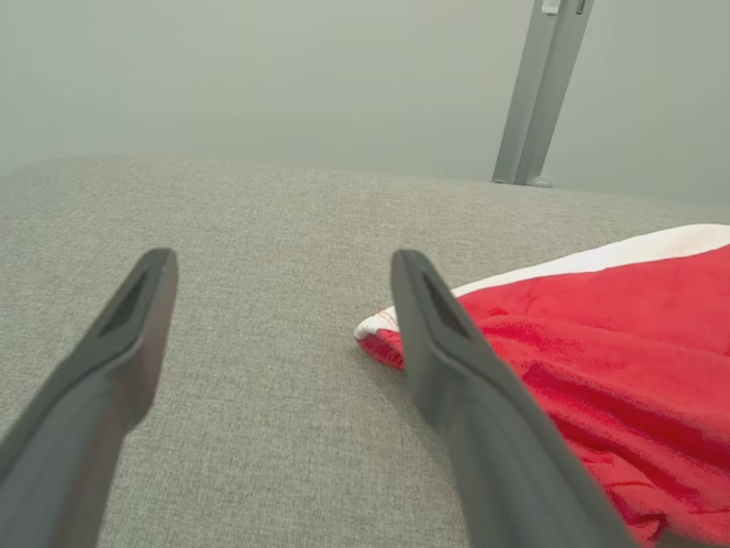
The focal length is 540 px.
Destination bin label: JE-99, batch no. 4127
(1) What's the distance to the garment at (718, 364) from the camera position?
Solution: 0.26m
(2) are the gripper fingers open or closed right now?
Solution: Open, holding nothing
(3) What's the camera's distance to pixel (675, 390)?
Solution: 0.24m
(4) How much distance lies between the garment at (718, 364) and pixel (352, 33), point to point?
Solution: 0.58m
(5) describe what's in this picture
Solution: A gripper with two dark grey fingers is over a grey fabric-textured surface, with a rumpled red cloth with a white edge on the right and a pale wall and metal post behind.
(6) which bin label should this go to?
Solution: It should go to bin JE-99.
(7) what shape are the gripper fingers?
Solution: They're long and narrow, tapering to rounded tips.
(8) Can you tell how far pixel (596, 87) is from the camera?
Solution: 0.75m
